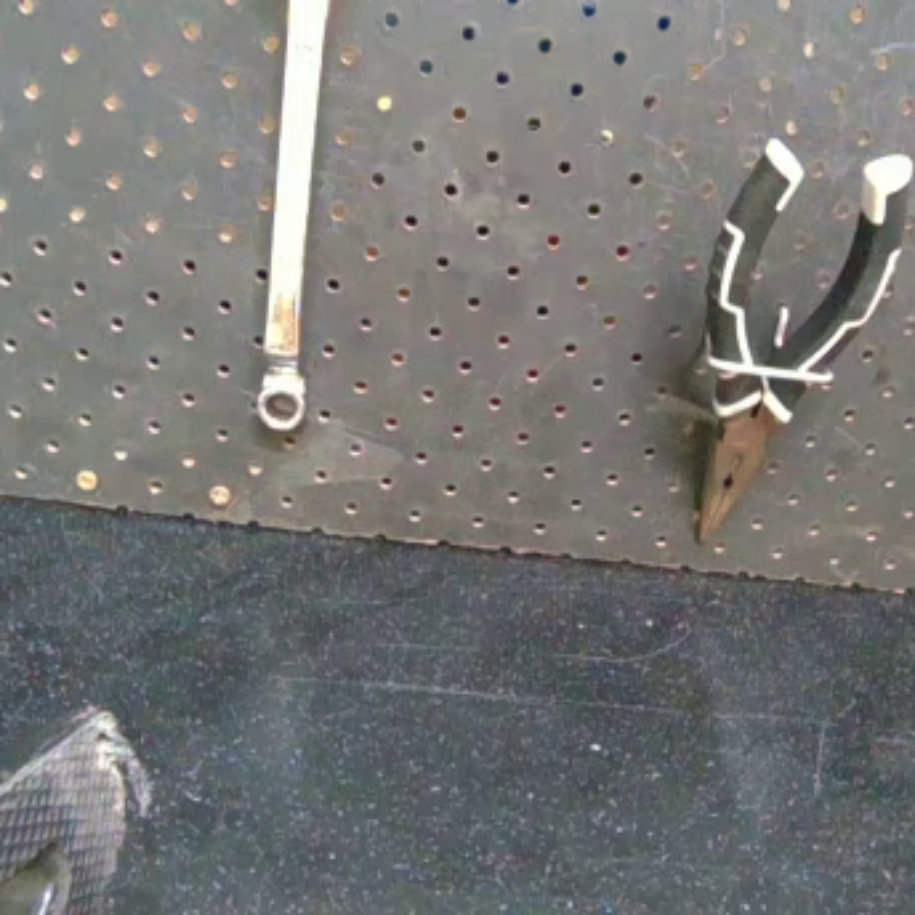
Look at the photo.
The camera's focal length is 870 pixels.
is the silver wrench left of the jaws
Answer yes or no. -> Yes
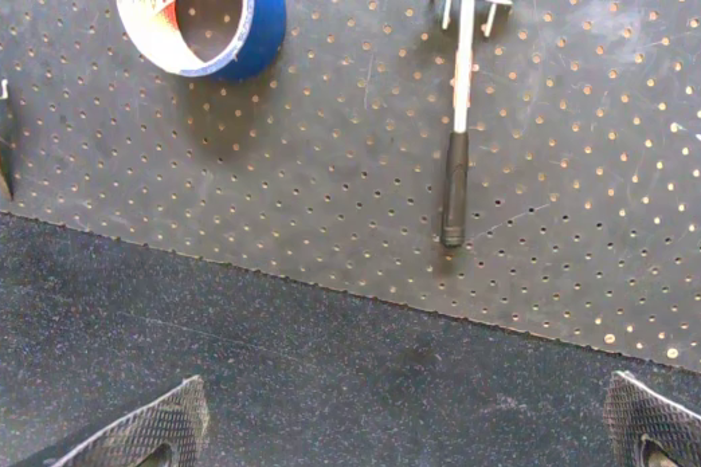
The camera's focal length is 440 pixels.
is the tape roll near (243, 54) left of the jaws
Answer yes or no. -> Yes
